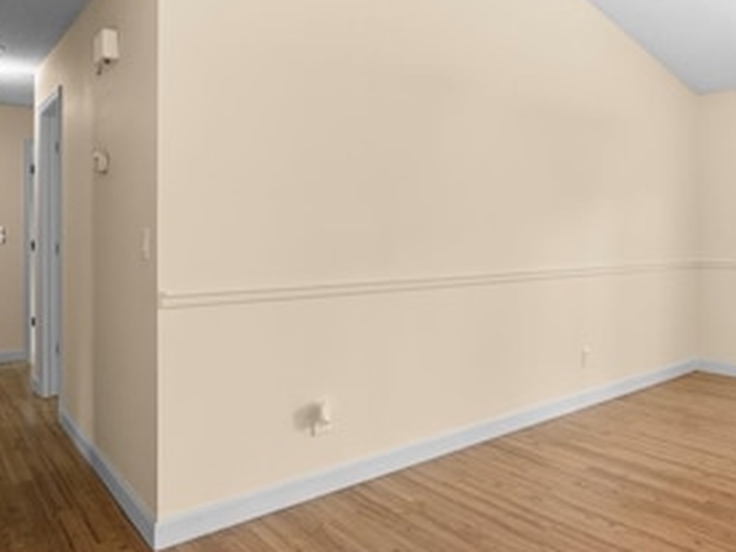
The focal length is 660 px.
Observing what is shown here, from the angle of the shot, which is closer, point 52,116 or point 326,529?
point 326,529

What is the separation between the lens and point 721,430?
381 cm

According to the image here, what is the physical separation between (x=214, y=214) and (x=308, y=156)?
1.70ft

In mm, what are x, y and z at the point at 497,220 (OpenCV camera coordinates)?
(830, -350, 3985)

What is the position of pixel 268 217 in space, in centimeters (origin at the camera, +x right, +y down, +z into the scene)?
(-40, -27, 315)

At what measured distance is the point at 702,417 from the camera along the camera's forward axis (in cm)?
411

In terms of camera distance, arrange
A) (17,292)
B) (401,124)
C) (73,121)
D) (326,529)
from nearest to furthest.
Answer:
(326,529) → (401,124) → (73,121) → (17,292)

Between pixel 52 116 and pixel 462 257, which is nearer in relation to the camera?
pixel 462 257

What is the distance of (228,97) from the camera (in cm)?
301

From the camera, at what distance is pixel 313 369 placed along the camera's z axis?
131 inches

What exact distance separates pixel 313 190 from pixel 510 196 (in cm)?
139

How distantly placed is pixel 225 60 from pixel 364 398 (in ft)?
5.68

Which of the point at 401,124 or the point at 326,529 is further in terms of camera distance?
the point at 401,124

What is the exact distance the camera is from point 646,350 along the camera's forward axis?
4979 millimetres

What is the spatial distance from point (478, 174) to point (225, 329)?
5.57ft

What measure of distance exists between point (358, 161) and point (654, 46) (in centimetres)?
293

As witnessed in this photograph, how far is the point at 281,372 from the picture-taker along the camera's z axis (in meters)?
3.23

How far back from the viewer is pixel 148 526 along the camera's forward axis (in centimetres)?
304

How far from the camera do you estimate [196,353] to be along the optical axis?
3.02m

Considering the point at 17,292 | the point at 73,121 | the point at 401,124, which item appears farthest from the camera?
the point at 17,292

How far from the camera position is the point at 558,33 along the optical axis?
4208 mm

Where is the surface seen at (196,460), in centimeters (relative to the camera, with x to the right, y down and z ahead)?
(-66, 75, 303)

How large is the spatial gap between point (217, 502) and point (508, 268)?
6.71 ft
